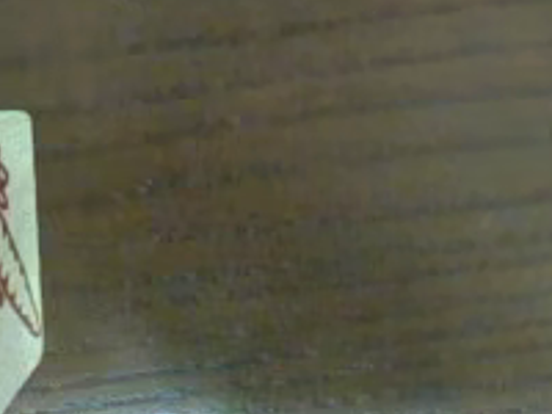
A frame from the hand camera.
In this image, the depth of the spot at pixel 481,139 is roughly 0.106 metres.
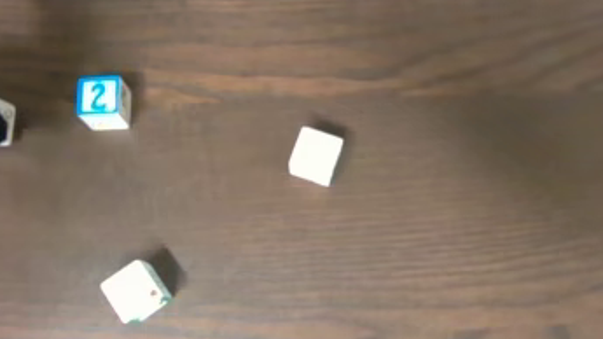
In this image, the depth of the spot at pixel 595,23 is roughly 0.462 metres.
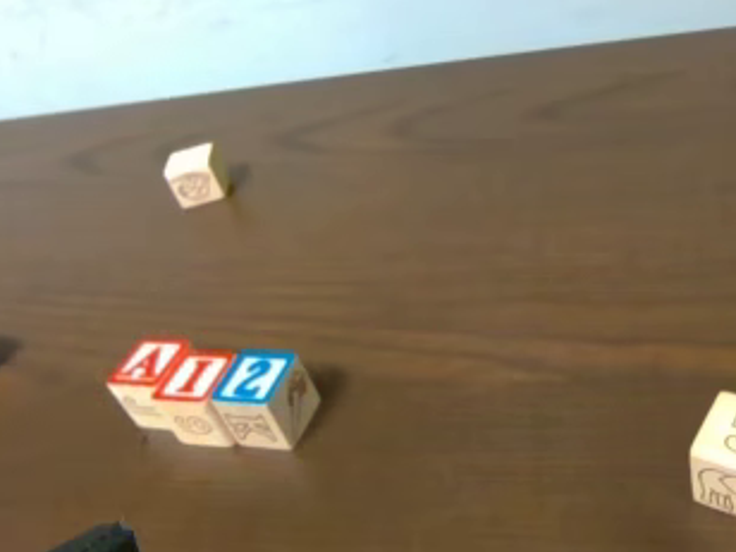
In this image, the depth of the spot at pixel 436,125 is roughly 0.546 metres.
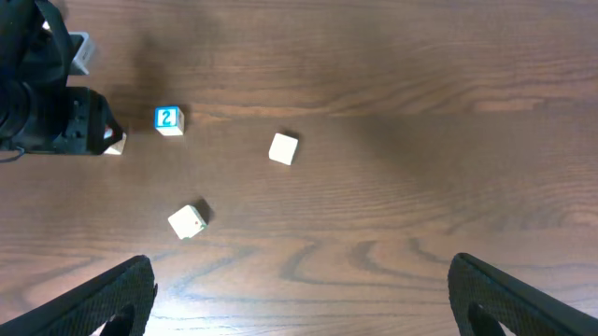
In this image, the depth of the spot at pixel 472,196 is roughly 0.429 metres.
